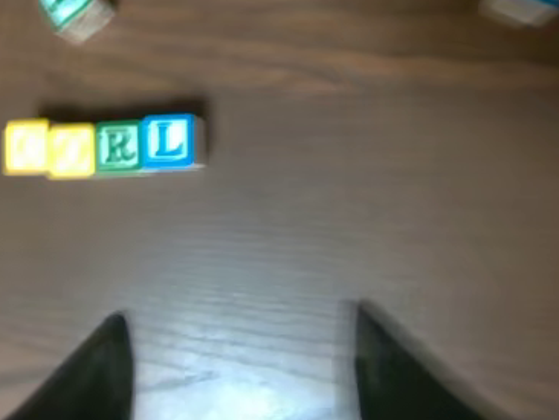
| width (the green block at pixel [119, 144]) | 0.028 m |
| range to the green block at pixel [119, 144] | 0.295 m |
